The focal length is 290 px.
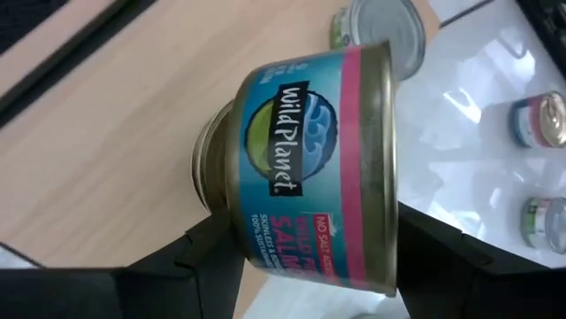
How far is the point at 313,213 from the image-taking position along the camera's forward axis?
7.4 centimetres

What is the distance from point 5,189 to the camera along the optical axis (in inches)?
6.25

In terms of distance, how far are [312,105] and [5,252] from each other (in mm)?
200

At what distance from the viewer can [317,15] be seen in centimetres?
25.1

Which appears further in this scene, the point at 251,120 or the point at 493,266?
the point at 251,120

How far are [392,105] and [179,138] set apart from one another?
0.164 metres

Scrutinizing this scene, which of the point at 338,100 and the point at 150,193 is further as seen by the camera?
the point at 150,193

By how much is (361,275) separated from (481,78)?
46.2 cm

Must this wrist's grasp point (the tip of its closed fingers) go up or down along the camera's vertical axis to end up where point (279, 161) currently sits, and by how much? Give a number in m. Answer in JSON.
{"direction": "up", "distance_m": 0.019}

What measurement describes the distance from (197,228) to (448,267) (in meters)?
0.063

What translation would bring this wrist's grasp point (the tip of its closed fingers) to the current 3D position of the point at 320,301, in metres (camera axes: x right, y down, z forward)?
(0.026, 0.126, 0.188)

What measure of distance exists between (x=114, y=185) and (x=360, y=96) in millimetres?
172

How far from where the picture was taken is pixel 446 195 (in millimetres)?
382

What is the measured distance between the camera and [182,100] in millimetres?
202

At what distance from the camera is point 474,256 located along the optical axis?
61 mm

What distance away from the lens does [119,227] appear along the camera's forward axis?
0.181 metres

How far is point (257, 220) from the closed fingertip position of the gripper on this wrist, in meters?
0.034

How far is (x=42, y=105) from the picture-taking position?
0.169 metres

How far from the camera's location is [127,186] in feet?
0.606

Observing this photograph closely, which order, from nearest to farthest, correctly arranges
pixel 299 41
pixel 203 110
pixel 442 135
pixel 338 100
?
pixel 338 100, pixel 203 110, pixel 299 41, pixel 442 135

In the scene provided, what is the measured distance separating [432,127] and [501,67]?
18.9 cm

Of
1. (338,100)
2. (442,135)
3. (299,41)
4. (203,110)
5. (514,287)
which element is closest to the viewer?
(514,287)

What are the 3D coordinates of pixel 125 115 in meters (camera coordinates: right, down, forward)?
(-0.105, -0.031, 0.186)

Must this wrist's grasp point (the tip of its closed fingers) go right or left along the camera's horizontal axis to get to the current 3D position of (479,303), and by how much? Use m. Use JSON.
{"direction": "right", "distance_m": 0.028}

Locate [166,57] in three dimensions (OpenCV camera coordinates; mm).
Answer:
(-83, -73, 198)

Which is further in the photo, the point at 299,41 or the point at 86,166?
the point at 299,41

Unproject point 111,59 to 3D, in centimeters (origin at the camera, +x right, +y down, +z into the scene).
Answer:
(-11.3, -6.7, 18.4)
